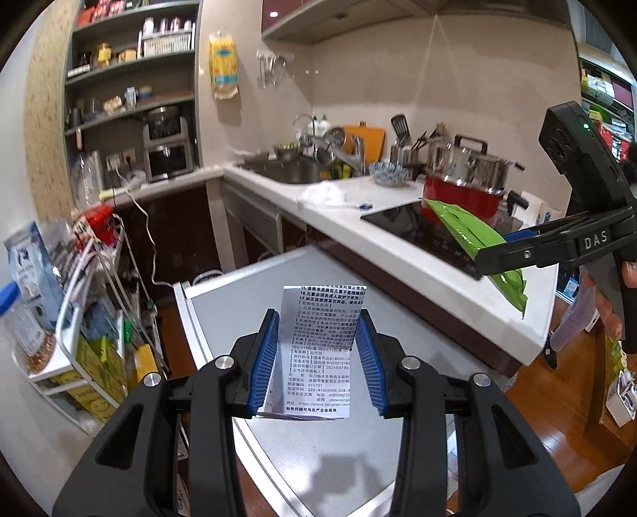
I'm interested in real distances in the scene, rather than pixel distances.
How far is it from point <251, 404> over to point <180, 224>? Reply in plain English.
Taking depth into account, point <251, 404> and point <180, 224> are 1.403 metres apart.
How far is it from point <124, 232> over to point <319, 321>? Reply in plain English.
Taking depth into account, point <124, 232> and point <319, 321> are 1.271 metres apart.
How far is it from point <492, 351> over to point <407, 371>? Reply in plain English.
Taking depth into account, point <492, 351> and point <407, 371> are 0.347 metres apart.
